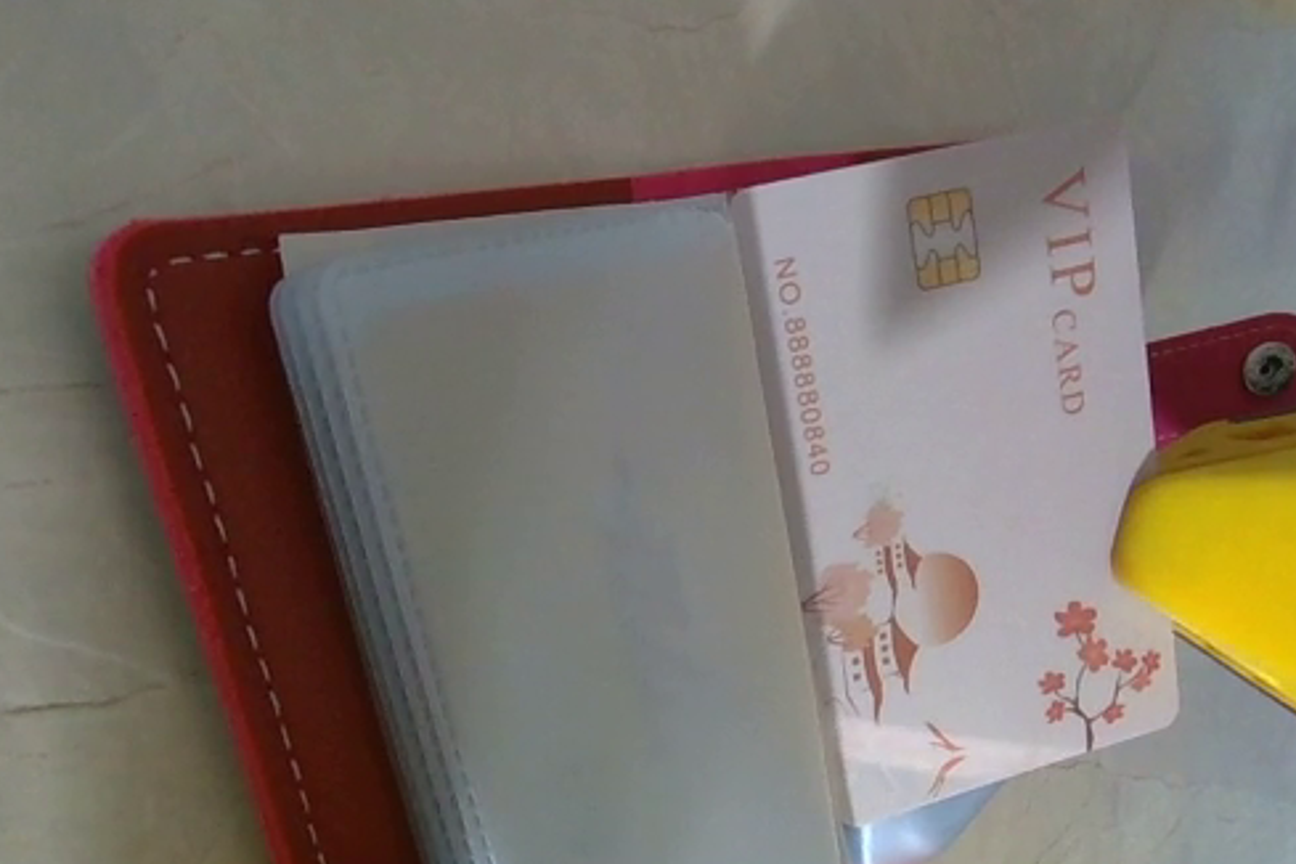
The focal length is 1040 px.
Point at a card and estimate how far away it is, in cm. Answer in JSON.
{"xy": [944, 295], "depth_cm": 13.0}
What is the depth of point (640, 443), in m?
0.102
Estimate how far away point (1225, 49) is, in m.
0.260
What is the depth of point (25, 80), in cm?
7.4
